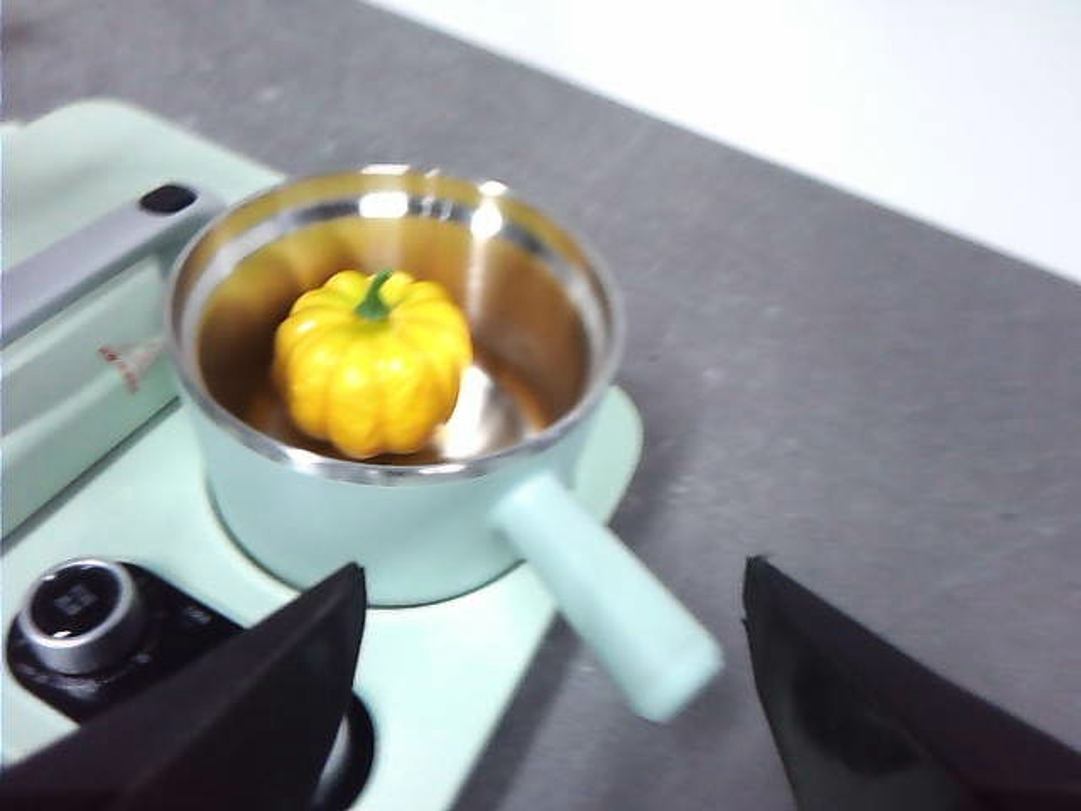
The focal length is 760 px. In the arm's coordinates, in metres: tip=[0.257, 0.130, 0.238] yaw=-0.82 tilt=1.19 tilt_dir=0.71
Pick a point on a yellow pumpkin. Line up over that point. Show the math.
Yellow pumpkin: at (370, 360)
Where the gripper would land: below the image
Error right in the image ≈ -0.064 m
Error up in the image ≈ 0.159 m
Image right, in the arm's axes = (cos(yaw), sin(yaw)) = (cos(-0.82), sin(-0.82)) = (0.682, -0.731)
Image up, in the arm's axes = (-sin(yaw), cos(yaw)) = (0.731, 0.682)
Move = error right × image right + error up × image up = -0.064 × (0.682, -0.731) + 0.159 × (0.731, 0.682) = (0.073, 0.155) m
New position = tip + move = (0.257, 0.130) + (0.073, 0.155) = (0.330, 0.285) m
Length of the move = √(0.073² + 0.155²) = 0.171 m
Lined up to begin with (within 0.02 m)? 0.171 ≥ 0.02, so no
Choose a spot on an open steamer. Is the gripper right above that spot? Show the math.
Open steamer: at (387, 507)
Where the gripper would land: below the image
Error right in the image ≈ -0.043 m
Error up in the image ≈ 0.080 m
Image right, in the arm's axes = (cos(yaw), sin(yaw)) = (cos(-0.82), sin(-0.82)) = (0.682, -0.731)
Image up, in the arm's axes = (-sin(yaw), cos(yaw)) = (0.731, 0.682)
Move = error right × image right + error up × image up = -0.043 × (0.682, -0.731) + 0.080 × (0.731, 0.682) = (0.029, 0.086) m
New position = tip + move = (0.257, 0.130) + (0.029, 0.086) = (0.286, 0.216) m
Length of the move = √(0.029² + 0.086²) = 0.091 m
Lined up (within 0.02 m)? 0.091 ≥ 0.02, so no
